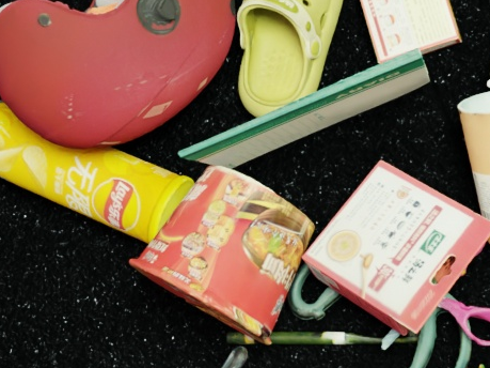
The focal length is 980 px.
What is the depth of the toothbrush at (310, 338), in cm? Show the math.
Edges: (226, 338), (418, 338)
Real size across the view ≈ 17.0 cm
Size in the image = 418 - 226 = 192 px
Distance from the camera = focal length × real size / size in the image = 980 × 17.0 / 192 = 86.8 cm
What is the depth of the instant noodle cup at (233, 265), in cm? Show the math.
Edges: (130, 260), (269, 341)
Real size across the view ≈ 13.8 cm
Size in the image = √((269 - 130)² + (341 - 260)²) = 161 px
Distance from the camera = focal length × real size / size in the image = 980 × 13.8 / 161 = 84.0 cm
